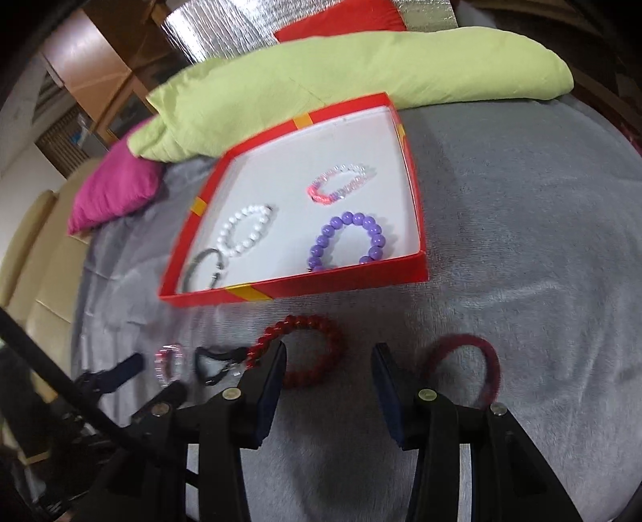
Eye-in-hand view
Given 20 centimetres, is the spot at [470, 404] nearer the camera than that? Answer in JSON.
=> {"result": true}
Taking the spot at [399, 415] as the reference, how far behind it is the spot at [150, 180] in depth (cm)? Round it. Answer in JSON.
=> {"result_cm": 37}
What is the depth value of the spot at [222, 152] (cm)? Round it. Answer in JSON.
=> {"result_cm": 38}
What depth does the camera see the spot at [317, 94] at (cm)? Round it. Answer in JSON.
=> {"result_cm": 28}
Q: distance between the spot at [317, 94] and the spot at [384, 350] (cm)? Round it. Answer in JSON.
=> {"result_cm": 35}
